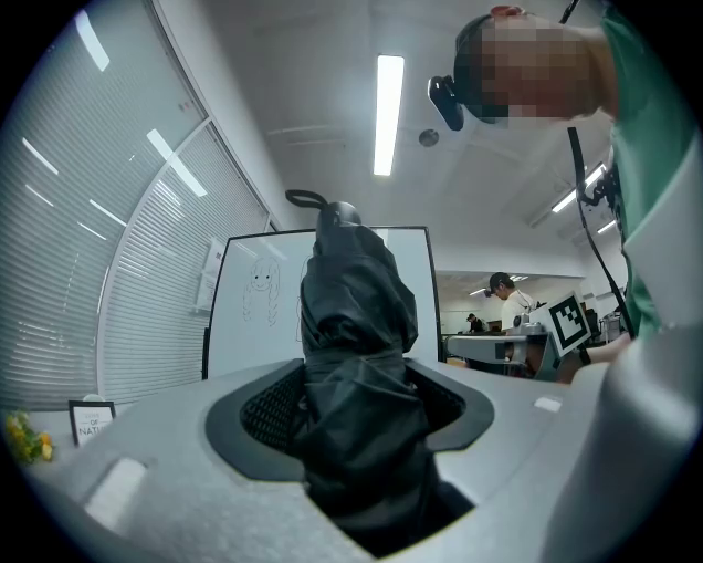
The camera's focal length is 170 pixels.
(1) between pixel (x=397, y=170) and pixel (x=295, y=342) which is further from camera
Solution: Pixel (x=397, y=170).
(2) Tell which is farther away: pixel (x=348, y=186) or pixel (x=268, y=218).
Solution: Pixel (x=348, y=186).
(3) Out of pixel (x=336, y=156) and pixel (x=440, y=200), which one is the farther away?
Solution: Pixel (x=440, y=200).
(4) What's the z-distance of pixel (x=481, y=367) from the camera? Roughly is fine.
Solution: 0.2 metres.
